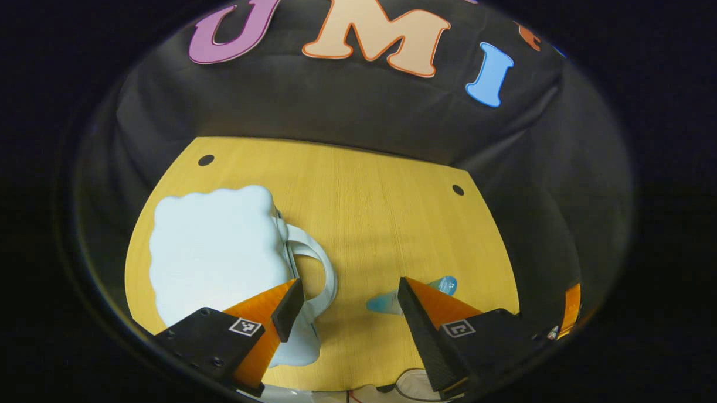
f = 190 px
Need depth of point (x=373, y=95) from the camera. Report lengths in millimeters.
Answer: 424 millimeters
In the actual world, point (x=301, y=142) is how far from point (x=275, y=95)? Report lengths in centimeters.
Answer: 20.7 centimeters
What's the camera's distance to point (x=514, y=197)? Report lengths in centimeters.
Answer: 56.7 centimeters
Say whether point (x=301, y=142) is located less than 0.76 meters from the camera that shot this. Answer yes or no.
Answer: Yes
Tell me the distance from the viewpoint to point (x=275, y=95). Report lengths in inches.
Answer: 15.4 inches
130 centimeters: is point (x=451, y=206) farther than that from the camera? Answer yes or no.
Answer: No
